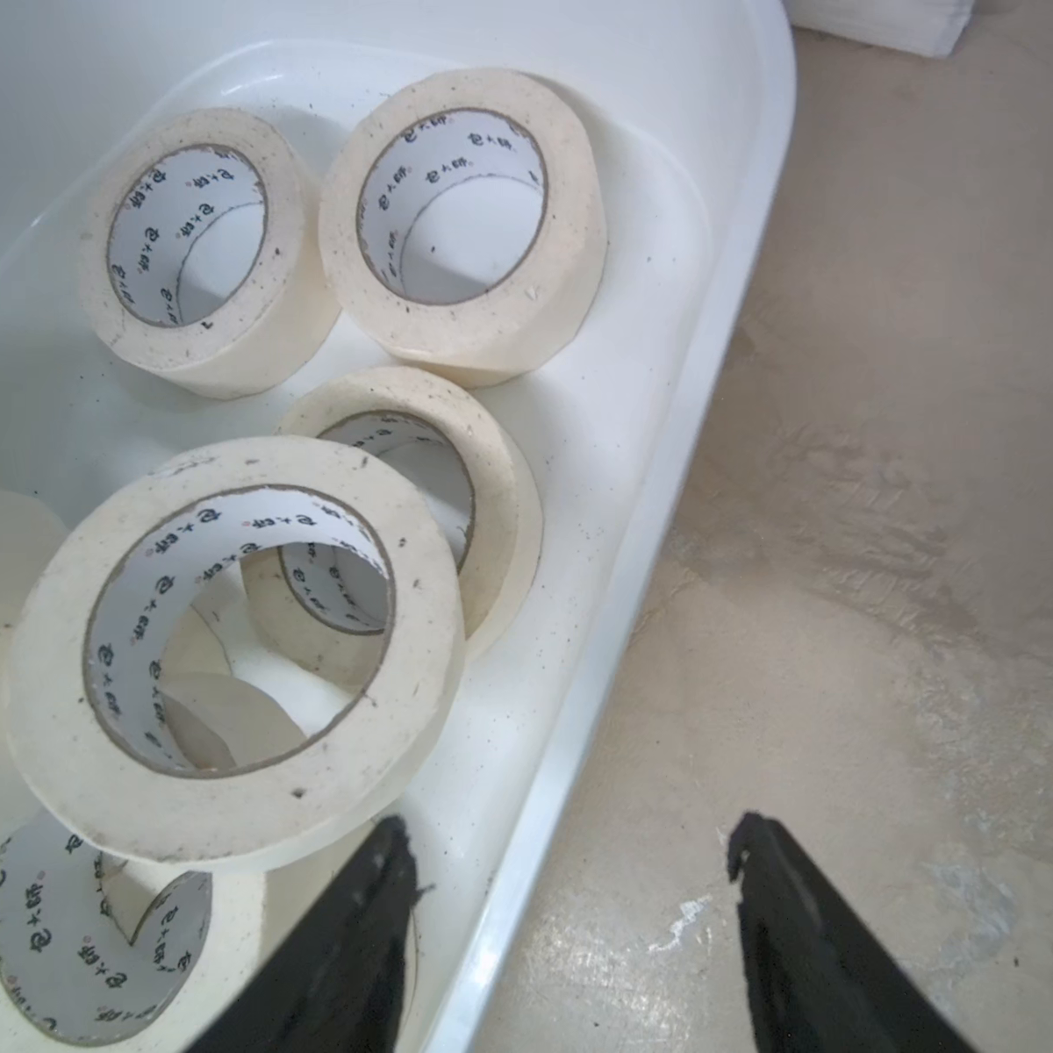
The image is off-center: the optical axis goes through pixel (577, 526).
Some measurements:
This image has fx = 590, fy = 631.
Report the vector from the camera to the flat-lying roll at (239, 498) as three numbers in cm, with axes x right, y down, z forward. [-10.6, -0.6, 18.5]
